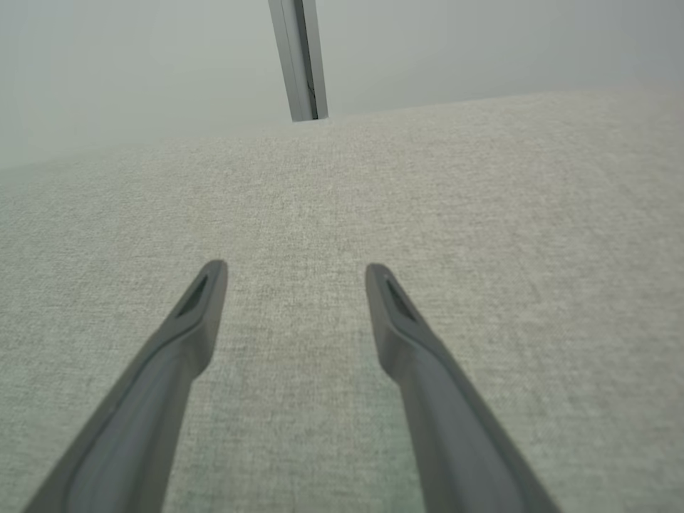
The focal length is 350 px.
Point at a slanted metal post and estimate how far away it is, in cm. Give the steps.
Pixel: (299, 56)
Edges: (280, 61), (321, 56)
Apparent size = √((321 − 280)² + (61 − 56)²) = 41 px
Actual size ≈ 6.6 cm
Distance from the camera = focal length × actual size ÷ apparent size = 350 × 6.6 ÷ 41 = 56.3 cm
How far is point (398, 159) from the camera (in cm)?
21.5
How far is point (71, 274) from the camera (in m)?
0.182
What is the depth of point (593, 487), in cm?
8.3
